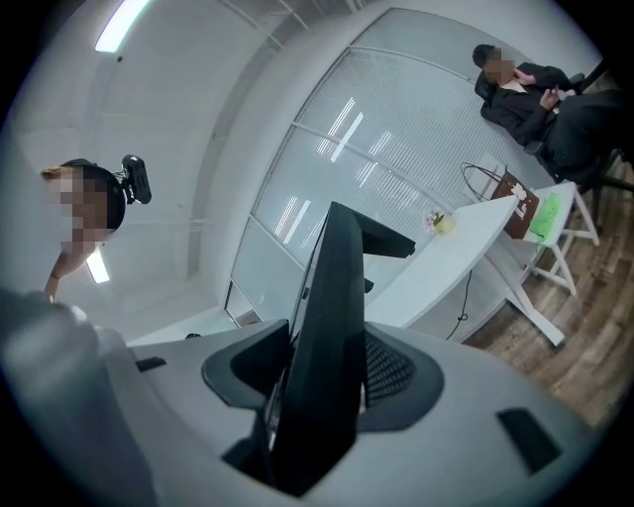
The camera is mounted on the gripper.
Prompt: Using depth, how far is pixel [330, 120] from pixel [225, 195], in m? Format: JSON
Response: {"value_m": 1.57}

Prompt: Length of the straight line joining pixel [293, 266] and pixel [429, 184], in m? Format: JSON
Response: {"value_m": 1.26}

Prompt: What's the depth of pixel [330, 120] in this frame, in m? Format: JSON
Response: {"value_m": 1.03}

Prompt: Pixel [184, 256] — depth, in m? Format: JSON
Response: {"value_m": 2.05}

